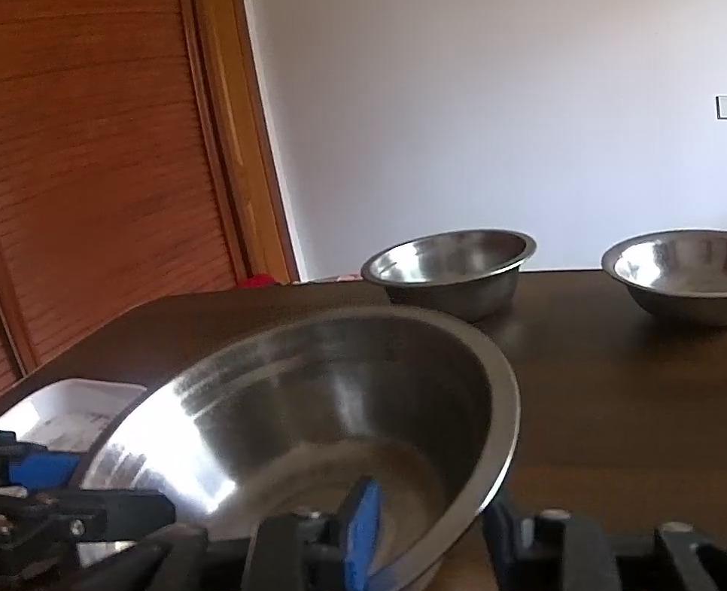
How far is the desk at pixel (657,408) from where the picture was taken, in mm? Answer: Roughly 228 mm from the viewpoint.
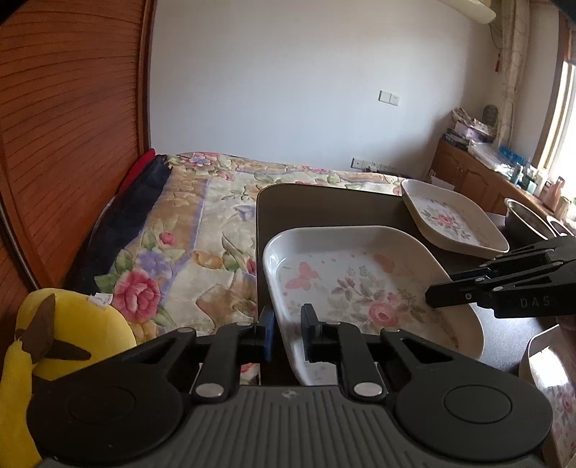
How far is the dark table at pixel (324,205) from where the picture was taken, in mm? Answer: Roughly 291 mm from the viewpoint.
